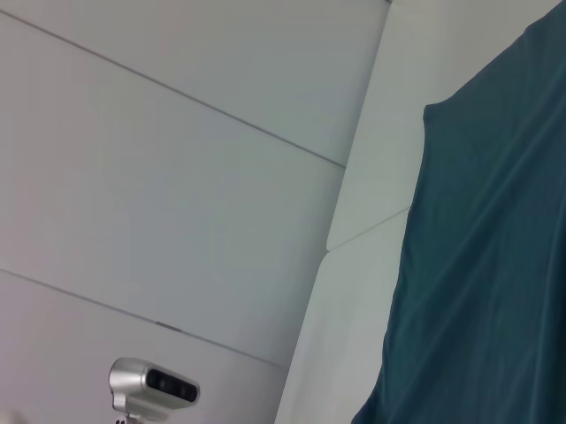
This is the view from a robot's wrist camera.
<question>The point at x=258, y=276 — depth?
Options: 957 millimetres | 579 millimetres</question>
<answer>957 millimetres</answer>
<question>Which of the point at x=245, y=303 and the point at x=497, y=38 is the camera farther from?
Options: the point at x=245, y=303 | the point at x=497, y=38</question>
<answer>the point at x=245, y=303</answer>
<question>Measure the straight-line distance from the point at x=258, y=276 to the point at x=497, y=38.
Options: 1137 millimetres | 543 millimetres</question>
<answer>543 millimetres</answer>
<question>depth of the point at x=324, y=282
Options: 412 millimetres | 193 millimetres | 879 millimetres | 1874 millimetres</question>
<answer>879 millimetres</answer>
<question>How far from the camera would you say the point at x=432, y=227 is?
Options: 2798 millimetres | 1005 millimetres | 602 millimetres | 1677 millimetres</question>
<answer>602 millimetres</answer>
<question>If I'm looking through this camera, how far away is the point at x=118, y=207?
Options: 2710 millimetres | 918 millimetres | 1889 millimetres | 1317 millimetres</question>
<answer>918 millimetres</answer>
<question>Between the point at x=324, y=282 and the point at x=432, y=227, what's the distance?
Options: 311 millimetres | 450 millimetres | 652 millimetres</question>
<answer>311 millimetres</answer>
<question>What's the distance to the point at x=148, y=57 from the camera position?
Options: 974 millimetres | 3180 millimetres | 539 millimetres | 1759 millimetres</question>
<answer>974 millimetres</answer>
